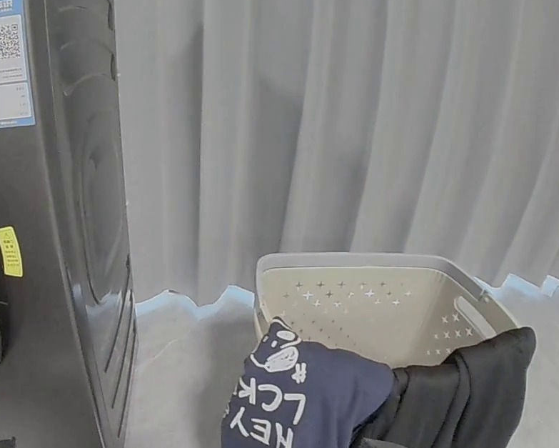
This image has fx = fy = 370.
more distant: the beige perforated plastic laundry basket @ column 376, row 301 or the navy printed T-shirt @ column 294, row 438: beige perforated plastic laundry basket
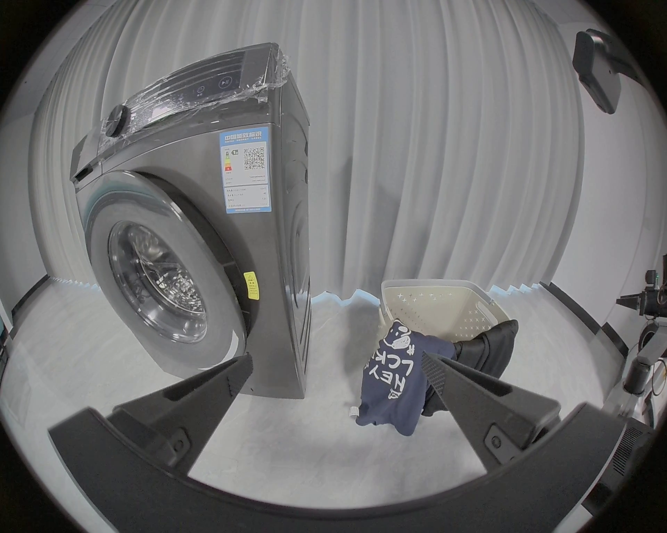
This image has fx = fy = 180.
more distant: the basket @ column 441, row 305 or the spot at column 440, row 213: spot at column 440, row 213
